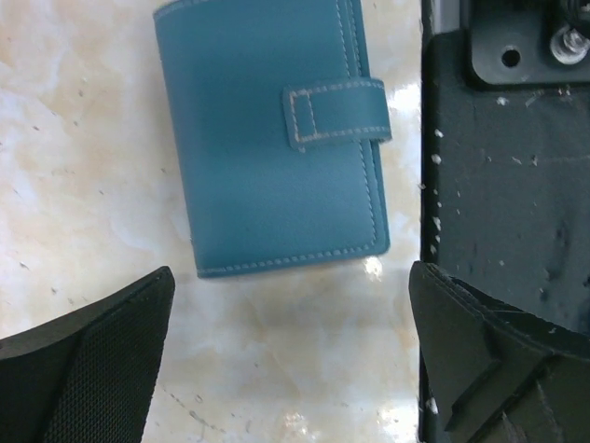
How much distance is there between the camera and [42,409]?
68 mm

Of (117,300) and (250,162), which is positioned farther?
(250,162)

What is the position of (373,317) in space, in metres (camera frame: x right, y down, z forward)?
(0.033, 0.040, 0.167)

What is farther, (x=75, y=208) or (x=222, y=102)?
(x=75, y=208)

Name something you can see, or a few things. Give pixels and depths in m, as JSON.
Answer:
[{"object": "card holder", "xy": [268, 138], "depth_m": 0.145}, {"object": "black base plate", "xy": [539, 69], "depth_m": 0.149}]

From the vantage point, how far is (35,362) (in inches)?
2.61

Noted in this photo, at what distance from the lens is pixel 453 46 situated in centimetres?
15.8

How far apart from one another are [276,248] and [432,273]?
0.181 feet

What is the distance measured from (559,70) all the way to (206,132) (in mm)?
134

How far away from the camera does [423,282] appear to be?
0.448ft

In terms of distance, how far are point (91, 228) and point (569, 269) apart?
197mm

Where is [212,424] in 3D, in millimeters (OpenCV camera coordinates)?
(-36, 88, 173)

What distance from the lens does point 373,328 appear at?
0.548 ft

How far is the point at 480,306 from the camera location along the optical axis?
107 millimetres

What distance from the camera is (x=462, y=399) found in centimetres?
10.2

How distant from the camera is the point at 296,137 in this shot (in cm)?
14.3

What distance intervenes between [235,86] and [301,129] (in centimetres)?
2.9

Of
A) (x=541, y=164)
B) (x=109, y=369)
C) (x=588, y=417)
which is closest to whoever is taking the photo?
(x=588, y=417)
